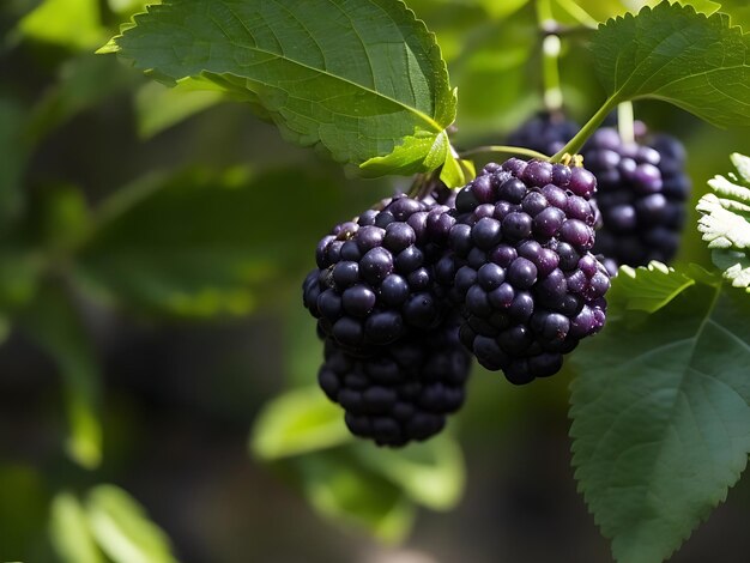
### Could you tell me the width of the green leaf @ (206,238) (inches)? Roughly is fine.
approximately 1 inch

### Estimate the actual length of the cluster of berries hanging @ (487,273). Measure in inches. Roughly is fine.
approximately 2 inches

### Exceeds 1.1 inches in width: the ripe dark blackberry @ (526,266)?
no

